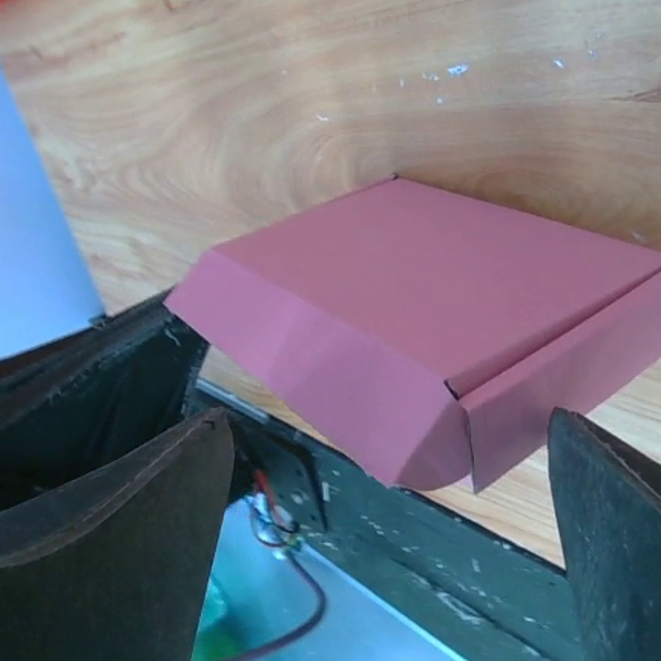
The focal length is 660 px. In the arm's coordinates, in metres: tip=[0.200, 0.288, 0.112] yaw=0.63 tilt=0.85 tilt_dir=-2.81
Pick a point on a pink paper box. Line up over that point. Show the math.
Pink paper box: at (434, 316)
Where the gripper would land: (362, 427)
Offset right in the picture ≈ -0.006 m, after correcting for the viewing angle (in raw pixels, the point is right of the landing spot)
Offset up in the picture ≈ 0.014 m
Picture right, in the arm's axes = (cos(yaw), sin(yaw)) = (cos(0.63), sin(0.63)) = (0.808, 0.589)
Picture up, in the arm's axes = (-sin(yaw), cos(yaw)) = (-0.589, 0.808)
Move = offset right × picture right + offset up × picture up = -0.006 × (0.808, 0.589) + 0.014 × (-0.589, 0.808) = (-0.013, 0.008) m
Target = tip + move = (0.200, 0.288) + (-0.013, 0.008) = (0.187, 0.296) m
Distance to move = √((-0.013)² + 0.008²) = 0.015 m
Already lined up (within 0.02 m)? 0.015 < 0.02, so yes
